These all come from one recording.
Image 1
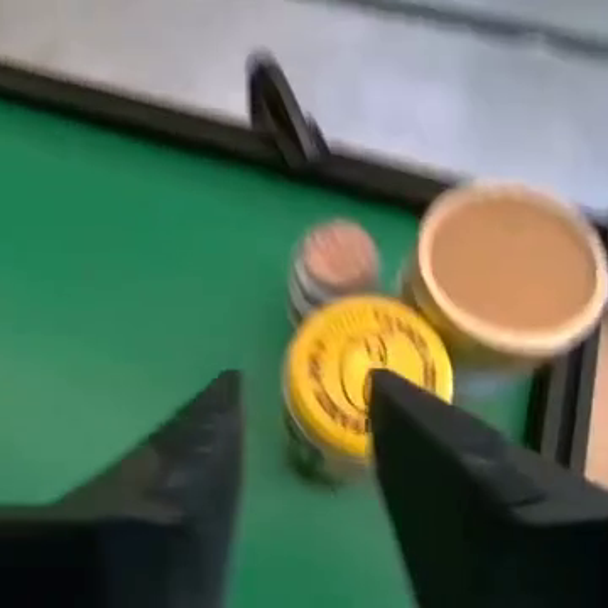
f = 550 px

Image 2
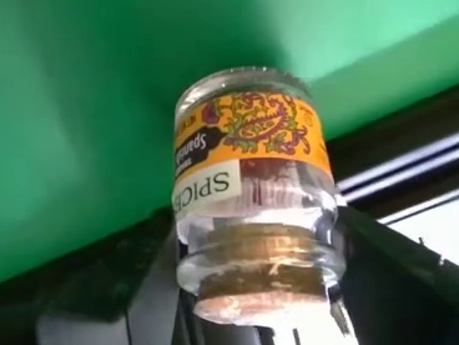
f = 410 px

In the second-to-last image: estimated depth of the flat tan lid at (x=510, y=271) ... 17.8 cm
